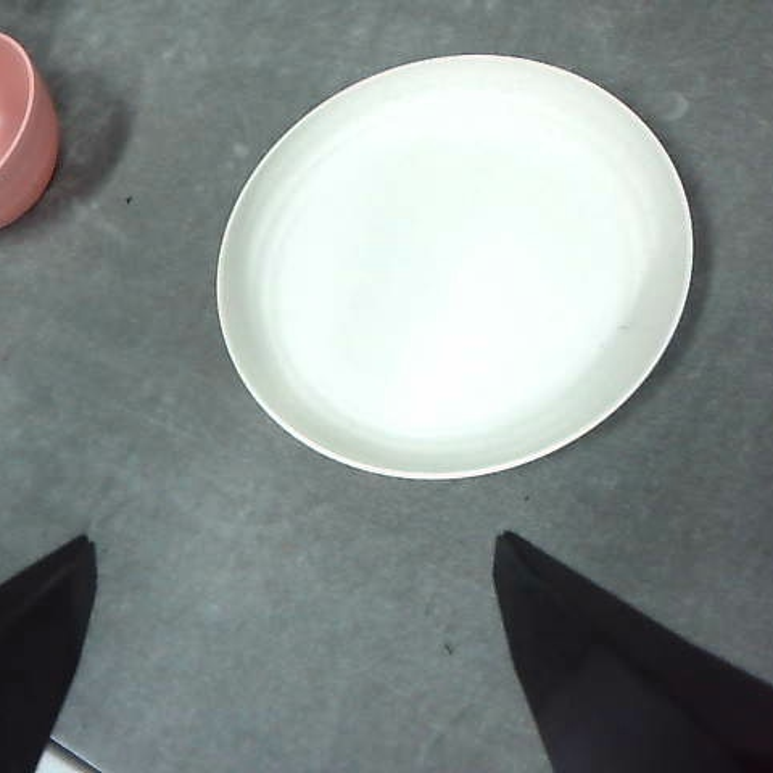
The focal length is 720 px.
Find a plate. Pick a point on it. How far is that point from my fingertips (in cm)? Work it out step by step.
Where the fingertips would meet: pixel (300, 558), depth ≈ 12.3 cm
Plate: pixel (454, 261), depth ≈ 33.8 cm
Ahead = object depth - fingertip depth = 33.8 - 12.3 = 21.5 cm
Right of the fingertips ≈ 7.4 cm
Down from the fingertips ≈ -8.7 cm
Straight-line distance = sqrt(ahead^2 + right^2 + down^2) = sqrt(21.5^2 + 7.4^2 + (-8.7)^2) = 24.3 cm
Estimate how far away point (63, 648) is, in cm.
10.8
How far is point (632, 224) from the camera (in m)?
0.31
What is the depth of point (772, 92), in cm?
32.3
